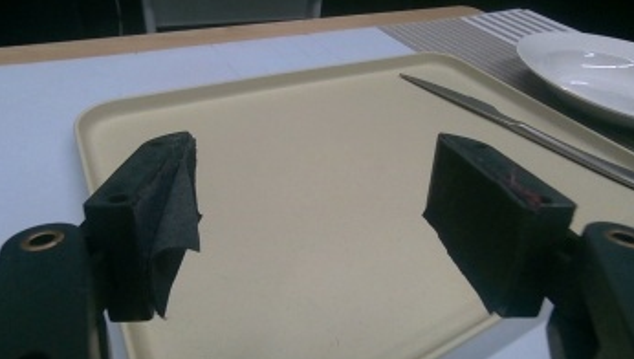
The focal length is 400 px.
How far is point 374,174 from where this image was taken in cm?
28.1

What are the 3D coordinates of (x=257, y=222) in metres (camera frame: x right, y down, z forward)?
(-0.035, 0.026, 0.233)

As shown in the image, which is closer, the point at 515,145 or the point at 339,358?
the point at 339,358

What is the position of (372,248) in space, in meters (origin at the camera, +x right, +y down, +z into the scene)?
(0.032, 0.040, 0.230)

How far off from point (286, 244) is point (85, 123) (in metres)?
0.17

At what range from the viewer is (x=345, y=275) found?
0.21 meters

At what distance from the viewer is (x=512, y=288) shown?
0.08 m

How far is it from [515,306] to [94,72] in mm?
382

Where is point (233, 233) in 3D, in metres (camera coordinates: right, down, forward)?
(-0.048, 0.031, 0.224)

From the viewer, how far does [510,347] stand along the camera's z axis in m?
0.20

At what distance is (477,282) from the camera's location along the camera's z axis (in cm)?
9.3

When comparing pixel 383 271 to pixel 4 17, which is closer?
pixel 383 271

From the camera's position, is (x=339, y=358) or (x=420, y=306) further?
(x=420, y=306)

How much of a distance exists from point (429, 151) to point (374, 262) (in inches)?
4.99

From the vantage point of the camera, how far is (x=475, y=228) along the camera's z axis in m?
0.09

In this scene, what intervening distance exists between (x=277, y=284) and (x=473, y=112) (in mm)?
258

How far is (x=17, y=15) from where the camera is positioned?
1333 millimetres

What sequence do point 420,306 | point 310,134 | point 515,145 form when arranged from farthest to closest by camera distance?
1. point 515,145
2. point 310,134
3. point 420,306

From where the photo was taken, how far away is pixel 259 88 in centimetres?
34.5

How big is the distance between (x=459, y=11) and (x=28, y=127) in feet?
2.03

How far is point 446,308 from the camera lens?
206 millimetres

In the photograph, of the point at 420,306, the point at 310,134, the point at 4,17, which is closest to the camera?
the point at 420,306
